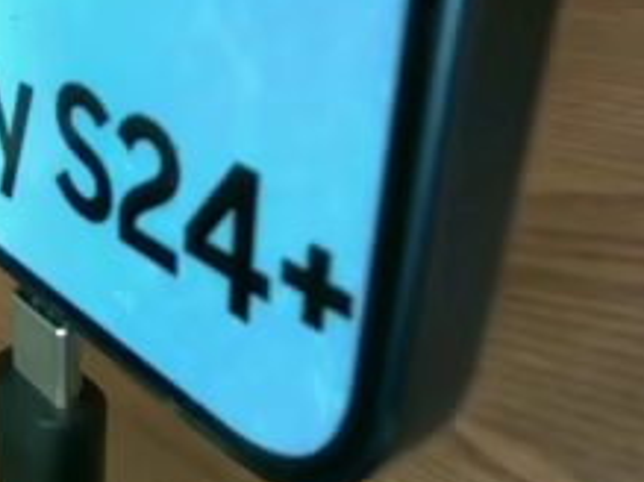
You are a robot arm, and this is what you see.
<question>In this image, which is closer: pixel (x=154, y=427) or pixel (x=45, y=27)?
a: pixel (x=154, y=427)
b: pixel (x=45, y=27)</question>
<answer>b</answer>
<question>distance from camera to pixel (x=424, y=239)?
a: 4.7 cm
b: 9.0 cm</question>
<answer>a</answer>
<question>the camera and pixel (x=360, y=298) more than 2.2 cm apart?
a: Yes
b: No</question>
<answer>a</answer>
<question>What's the distance from my viewpoint to pixel (x=113, y=201)?
a: 1.9 cm
b: 2.8 cm
c: 4.1 cm
d: 6.0 cm</question>
<answer>d</answer>
<question>What's the distance to pixel (x=363, y=321) from the camera position?
a: 4.9 cm
b: 2.6 cm</question>
<answer>a</answer>
<question>How far back from the lens is pixel (x=110, y=295)?
a: 6.3 cm
b: 4.1 cm</question>
<answer>a</answer>
